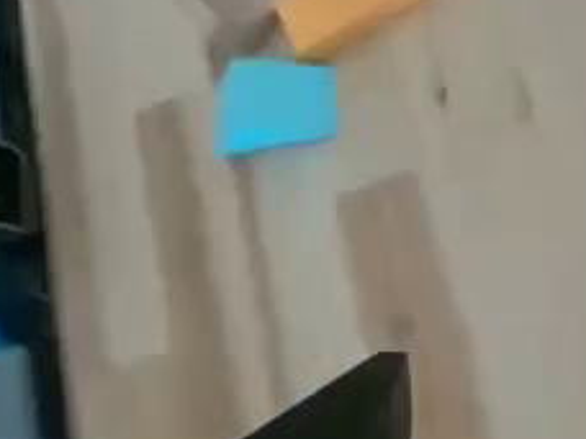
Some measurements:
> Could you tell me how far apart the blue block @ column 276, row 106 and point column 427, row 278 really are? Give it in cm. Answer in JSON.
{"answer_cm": 9.5}
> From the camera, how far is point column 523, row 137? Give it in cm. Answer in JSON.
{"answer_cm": 31.0}
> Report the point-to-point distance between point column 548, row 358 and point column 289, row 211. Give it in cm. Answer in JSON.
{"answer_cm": 12.6}
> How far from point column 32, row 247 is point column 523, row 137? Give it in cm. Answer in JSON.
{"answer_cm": 23.1}
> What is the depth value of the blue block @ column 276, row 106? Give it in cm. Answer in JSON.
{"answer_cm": 35.1}
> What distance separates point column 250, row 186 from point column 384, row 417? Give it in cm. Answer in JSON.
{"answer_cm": 28.4}
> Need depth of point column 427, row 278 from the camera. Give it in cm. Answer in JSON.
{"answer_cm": 31.8}
